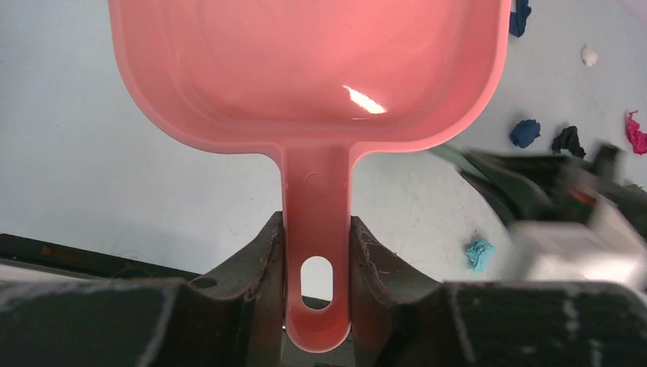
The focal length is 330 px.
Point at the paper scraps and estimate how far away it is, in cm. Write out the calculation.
Position in the image: (525, 132)
Edges: (513, 143), (537, 122)
Size in pixels = sqrt((537 - 513)^2 + (143 - 122)^2) = 32 px
Real size: about 5.0 cm
Distance from the camera = focal length * real size / size in pixels = 330 * 5.0 / 32 = 51.6 cm
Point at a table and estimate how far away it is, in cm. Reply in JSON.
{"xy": [91, 176], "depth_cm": 28.6}
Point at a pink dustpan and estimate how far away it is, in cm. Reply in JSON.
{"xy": [305, 69], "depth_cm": 13.9}
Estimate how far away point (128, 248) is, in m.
0.294
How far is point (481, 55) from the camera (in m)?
0.123
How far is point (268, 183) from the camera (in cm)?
34.9
